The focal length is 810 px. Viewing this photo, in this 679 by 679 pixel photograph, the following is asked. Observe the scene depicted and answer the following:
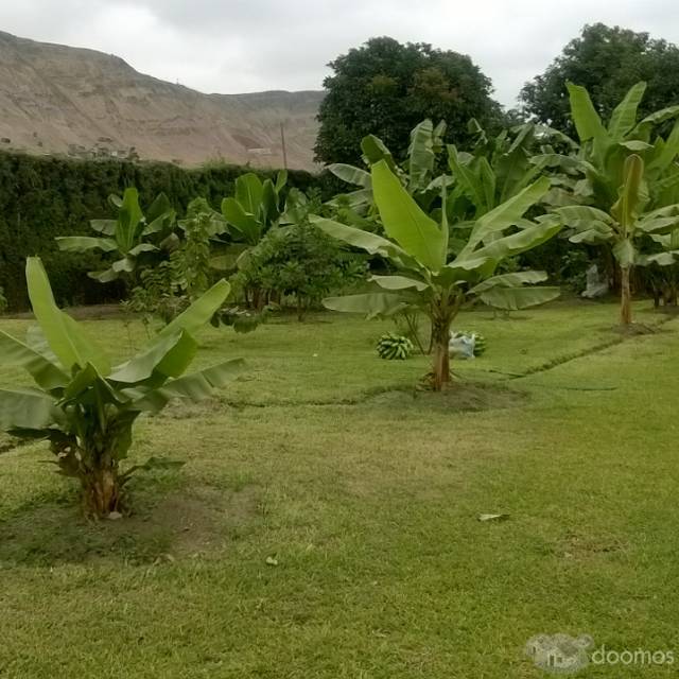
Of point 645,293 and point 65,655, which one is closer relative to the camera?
point 65,655

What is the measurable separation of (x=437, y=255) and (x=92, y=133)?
103 ft

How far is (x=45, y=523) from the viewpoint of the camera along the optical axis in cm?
343

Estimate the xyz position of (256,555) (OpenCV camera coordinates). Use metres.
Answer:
(-0.33, 0.85, 3.19)

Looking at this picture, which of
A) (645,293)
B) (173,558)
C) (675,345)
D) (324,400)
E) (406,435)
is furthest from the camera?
(645,293)

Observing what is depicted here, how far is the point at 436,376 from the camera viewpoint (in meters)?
6.41

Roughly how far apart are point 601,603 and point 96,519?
2.03 meters

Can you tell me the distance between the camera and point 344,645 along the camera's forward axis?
250 cm

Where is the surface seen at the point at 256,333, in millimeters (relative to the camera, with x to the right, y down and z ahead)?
(-1142, -80, 11133)

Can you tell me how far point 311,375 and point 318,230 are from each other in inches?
199

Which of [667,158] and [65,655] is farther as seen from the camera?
[667,158]

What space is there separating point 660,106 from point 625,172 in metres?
9.18

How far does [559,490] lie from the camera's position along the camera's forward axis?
13.1 ft

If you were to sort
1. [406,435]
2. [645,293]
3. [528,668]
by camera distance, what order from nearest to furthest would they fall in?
1. [528,668]
2. [406,435]
3. [645,293]

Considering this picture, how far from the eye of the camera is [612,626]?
102 inches

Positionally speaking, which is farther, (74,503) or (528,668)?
(74,503)

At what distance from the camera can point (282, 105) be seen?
164 ft

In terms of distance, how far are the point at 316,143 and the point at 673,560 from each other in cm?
1838

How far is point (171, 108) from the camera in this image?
39.6 metres

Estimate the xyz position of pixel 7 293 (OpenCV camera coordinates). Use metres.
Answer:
(-5.79, -0.81, 14.18)

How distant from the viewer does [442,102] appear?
18500mm

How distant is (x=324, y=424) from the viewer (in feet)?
17.9

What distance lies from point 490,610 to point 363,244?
3.49 metres
